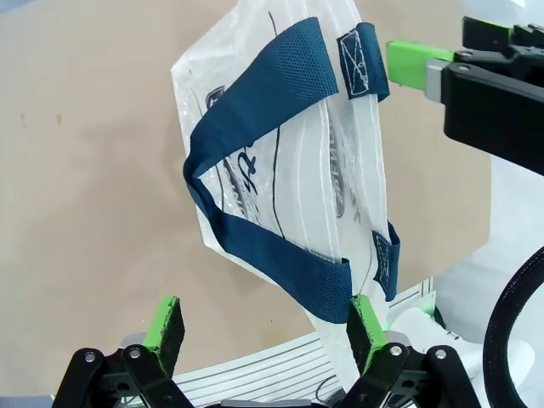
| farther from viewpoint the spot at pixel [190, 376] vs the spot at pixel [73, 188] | The spot at pixel [190, 376]. |
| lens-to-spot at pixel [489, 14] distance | 673 millimetres. |
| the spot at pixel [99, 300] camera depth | 369 millimetres. |
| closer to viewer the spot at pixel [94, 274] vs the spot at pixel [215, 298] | The spot at pixel [94, 274]. |
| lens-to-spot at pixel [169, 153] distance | 372 millimetres. |
